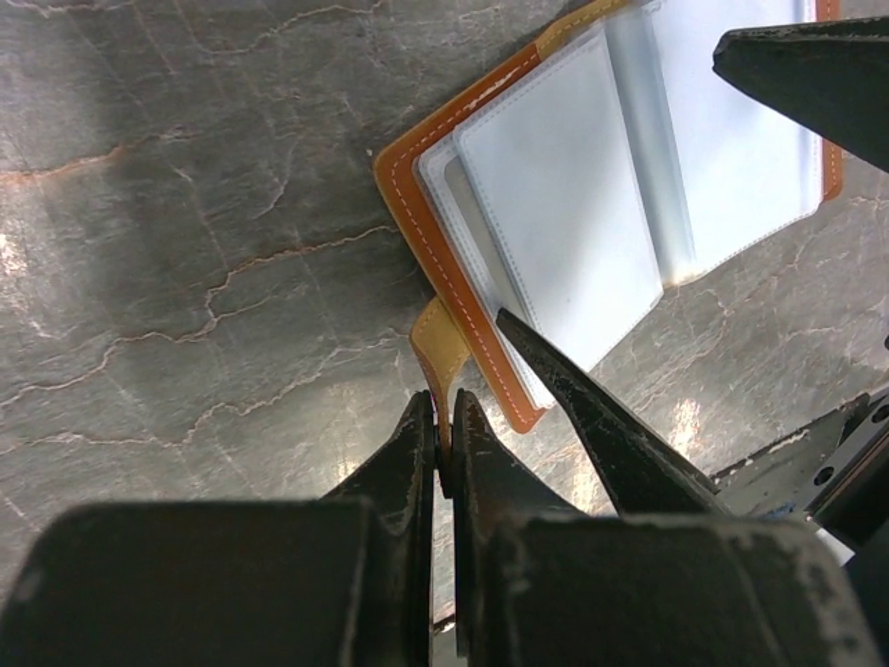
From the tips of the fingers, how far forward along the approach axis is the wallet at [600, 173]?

6 cm.

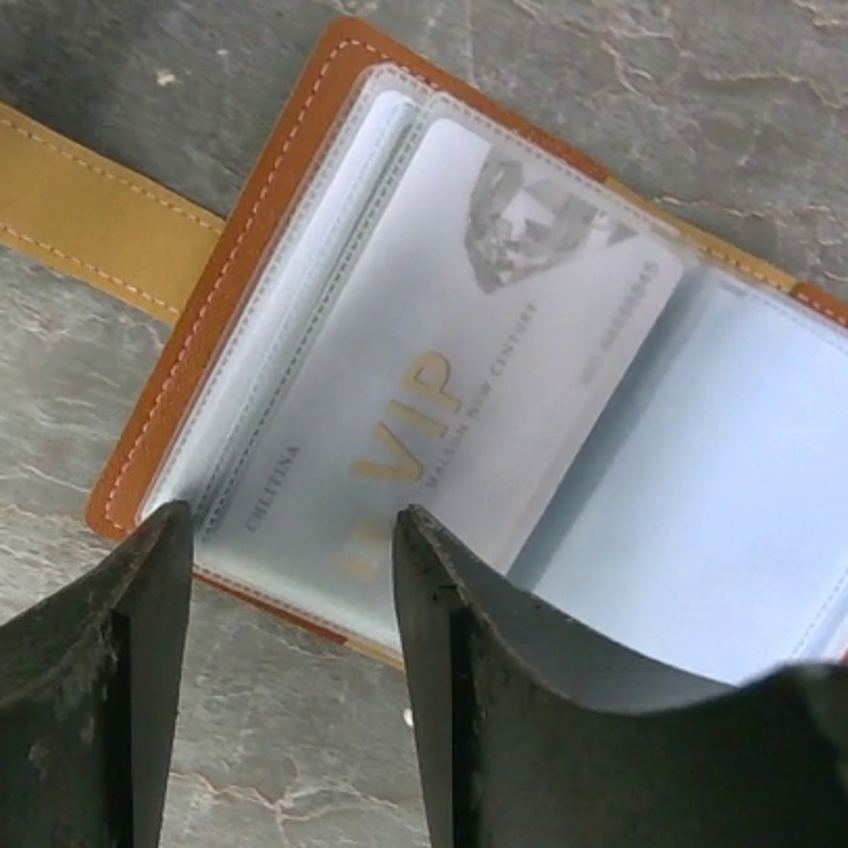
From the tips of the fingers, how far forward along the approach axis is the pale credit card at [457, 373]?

2 cm.

